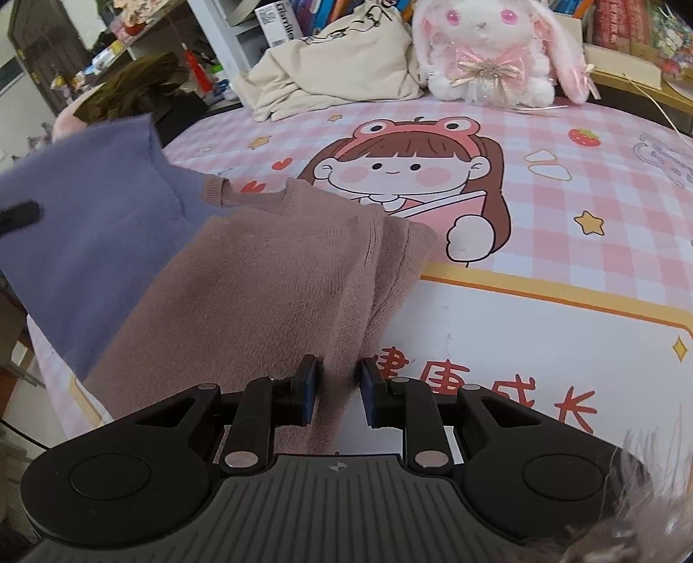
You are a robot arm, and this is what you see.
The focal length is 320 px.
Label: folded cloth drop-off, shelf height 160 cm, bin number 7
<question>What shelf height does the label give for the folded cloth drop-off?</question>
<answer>The label gives a shelf height of 160 cm.</answer>
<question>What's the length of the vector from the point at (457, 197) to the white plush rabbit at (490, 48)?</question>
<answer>19.5 centimeters</answer>
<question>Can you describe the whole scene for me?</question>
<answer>A black gripper is holding a piece of brownish-pink and blue-purple cloth over a table with a pink checked cover. The cover has a cartoon girl on it, along with stars, strawberries and red Chinese characters. Behind it are a white plush rabbit, a cream cloth bag and some shelves with books.</answer>
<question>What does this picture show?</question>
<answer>It shows a black two-fingered gripper pinching a piece of soft cloth above a table covered with a pink and white cartoon print.</answer>
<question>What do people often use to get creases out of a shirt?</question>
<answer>A clothes iron</answer>
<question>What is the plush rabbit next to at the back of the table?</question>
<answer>The plush rabbit is next to a cream cloth bag.</answer>
